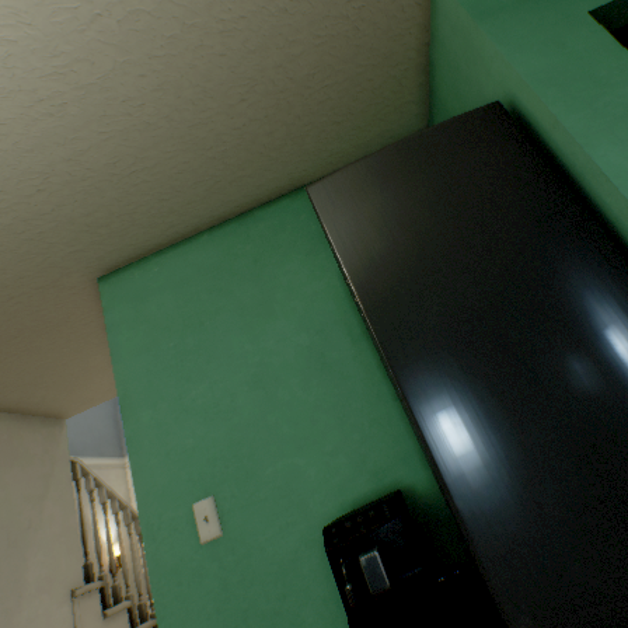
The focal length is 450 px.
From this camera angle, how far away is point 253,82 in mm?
1415

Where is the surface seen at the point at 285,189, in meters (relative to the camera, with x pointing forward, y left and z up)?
(1.99, 0.13, 0.57)

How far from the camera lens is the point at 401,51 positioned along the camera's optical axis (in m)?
1.50

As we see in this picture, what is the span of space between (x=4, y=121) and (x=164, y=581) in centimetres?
153

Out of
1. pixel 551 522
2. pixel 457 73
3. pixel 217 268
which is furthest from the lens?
pixel 217 268

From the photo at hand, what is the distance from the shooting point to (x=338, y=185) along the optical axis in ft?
3.90

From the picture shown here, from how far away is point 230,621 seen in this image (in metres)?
1.57

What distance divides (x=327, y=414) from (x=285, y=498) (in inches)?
12.2

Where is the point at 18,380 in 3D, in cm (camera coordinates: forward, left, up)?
(271, 167, -36)

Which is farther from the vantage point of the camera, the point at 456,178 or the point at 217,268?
the point at 217,268

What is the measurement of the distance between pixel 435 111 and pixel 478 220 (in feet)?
3.08

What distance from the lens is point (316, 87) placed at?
1520 mm

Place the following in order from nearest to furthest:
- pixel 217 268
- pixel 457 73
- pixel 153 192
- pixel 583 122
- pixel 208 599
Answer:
1. pixel 583 122
2. pixel 457 73
3. pixel 208 599
4. pixel 153 192
5. pixel 217 268

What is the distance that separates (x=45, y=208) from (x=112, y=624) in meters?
2.90

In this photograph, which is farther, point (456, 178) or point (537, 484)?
point (456, 178)

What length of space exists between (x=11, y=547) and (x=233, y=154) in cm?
255

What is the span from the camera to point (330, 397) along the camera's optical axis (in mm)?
1703

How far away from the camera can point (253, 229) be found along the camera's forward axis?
199 centimetres

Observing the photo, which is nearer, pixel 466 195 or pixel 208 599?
pixel 466 195

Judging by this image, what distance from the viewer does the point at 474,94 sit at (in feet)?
4.49

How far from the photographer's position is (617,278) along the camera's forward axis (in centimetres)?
96

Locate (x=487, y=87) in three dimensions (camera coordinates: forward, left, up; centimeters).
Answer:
(127, -53, 69)

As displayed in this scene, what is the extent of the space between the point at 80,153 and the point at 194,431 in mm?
1059
